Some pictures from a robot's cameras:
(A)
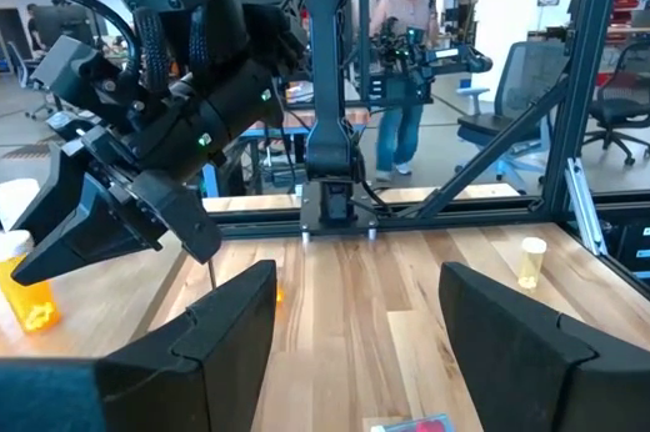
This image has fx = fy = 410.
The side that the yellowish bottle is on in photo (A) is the left.
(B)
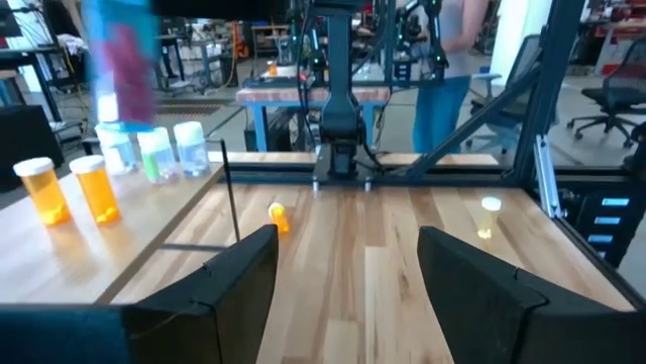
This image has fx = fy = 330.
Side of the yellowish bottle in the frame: left.
